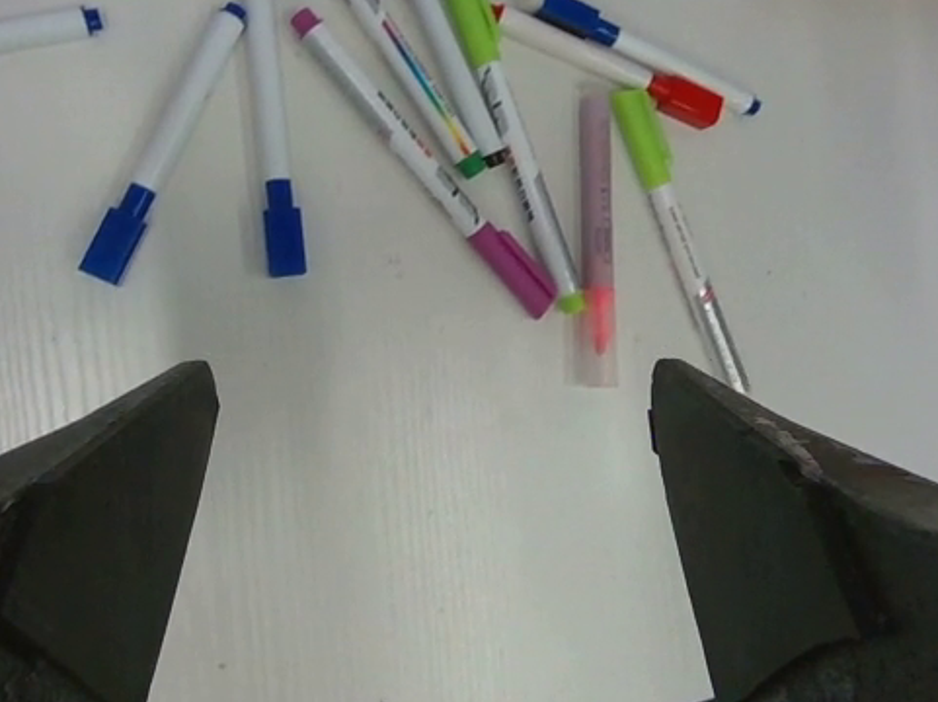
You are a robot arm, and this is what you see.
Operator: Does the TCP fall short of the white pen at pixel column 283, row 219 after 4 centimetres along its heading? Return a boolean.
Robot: true
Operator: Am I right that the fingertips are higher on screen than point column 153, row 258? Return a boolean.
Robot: false
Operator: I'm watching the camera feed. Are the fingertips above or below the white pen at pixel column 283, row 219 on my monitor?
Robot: below
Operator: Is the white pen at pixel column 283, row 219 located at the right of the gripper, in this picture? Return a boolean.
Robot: false
